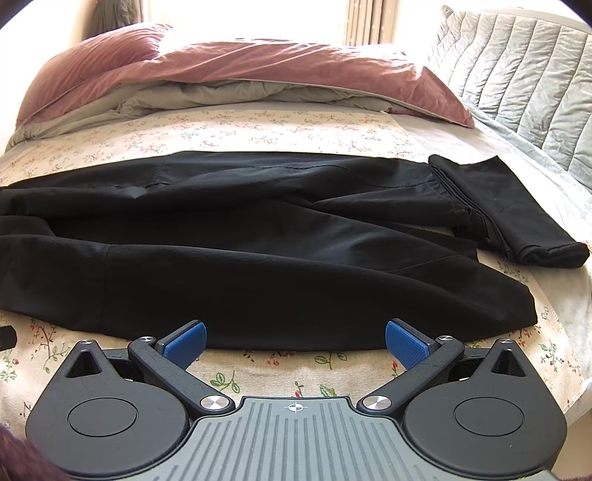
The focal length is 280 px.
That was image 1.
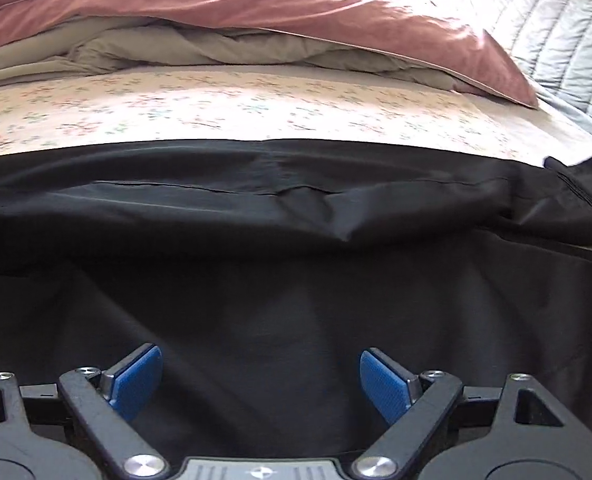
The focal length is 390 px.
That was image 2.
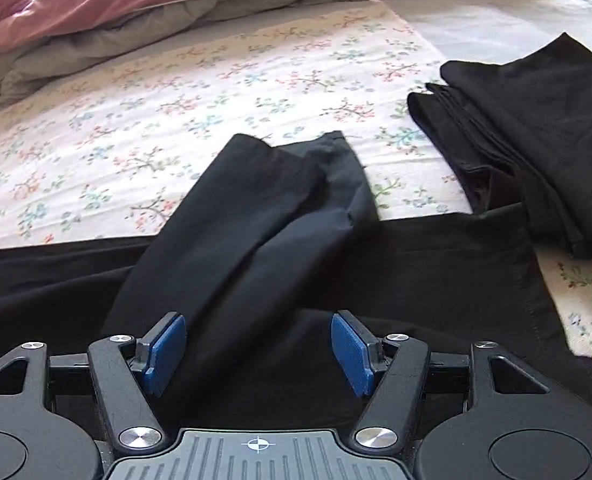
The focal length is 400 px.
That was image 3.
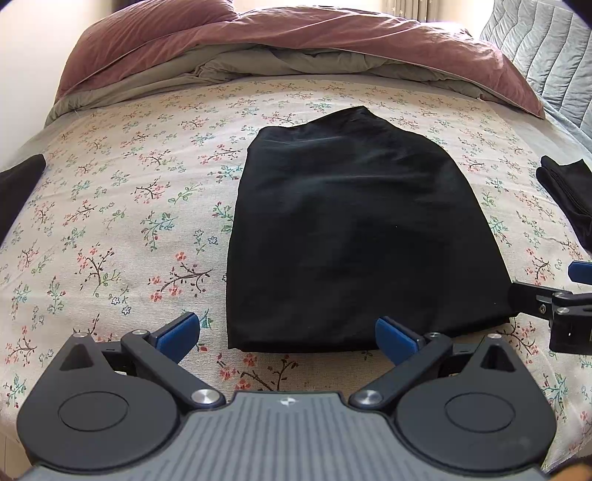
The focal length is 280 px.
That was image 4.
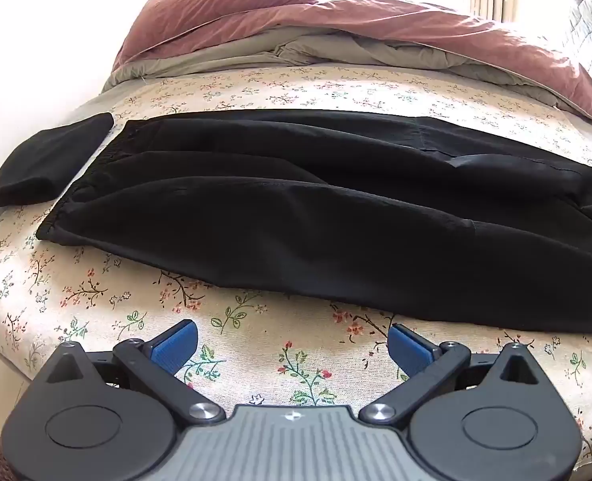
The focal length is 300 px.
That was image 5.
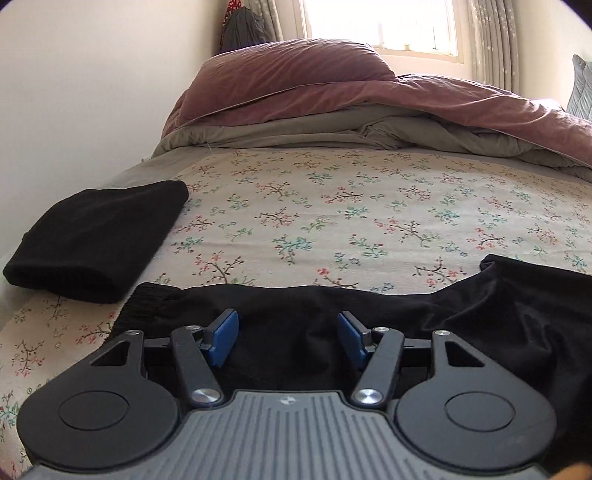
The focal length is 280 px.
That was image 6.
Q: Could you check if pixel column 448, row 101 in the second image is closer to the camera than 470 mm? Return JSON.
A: {"value": false}
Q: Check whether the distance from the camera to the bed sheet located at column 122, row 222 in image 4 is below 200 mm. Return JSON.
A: {"value": false}
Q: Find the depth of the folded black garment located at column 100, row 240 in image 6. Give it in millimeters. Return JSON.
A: {"value_mm": 274}
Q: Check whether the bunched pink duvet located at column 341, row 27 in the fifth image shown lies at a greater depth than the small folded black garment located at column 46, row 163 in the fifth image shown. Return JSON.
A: {"value": true}
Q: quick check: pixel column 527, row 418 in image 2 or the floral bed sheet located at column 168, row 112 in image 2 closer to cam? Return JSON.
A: {"value": "pixel column 527, row 418 in image 2"}
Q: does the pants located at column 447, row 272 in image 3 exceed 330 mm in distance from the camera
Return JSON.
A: {"value": false}
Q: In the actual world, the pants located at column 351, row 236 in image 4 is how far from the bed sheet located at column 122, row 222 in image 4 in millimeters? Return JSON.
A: {"value_mm": 237}
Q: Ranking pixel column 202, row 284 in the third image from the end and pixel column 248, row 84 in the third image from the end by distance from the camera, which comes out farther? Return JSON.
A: {"value": "pixel column 248, row 84 in the third image from the end"}
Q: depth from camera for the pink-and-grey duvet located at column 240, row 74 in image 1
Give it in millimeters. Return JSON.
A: {"value_mm": 618}
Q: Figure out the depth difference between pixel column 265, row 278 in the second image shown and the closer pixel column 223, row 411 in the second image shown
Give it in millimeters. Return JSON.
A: {"value_mm": 72}
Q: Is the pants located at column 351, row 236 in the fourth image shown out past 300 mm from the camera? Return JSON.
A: {"value": false}
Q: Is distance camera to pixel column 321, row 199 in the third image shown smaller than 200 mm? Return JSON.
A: {"value": false}
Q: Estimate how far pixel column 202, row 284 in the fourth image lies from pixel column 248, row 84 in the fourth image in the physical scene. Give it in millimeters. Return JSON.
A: {"value_mm": 512}
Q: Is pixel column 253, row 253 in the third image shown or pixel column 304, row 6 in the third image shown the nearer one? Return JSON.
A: {"value": "pixel column 253, row 253 in the third image shown"}
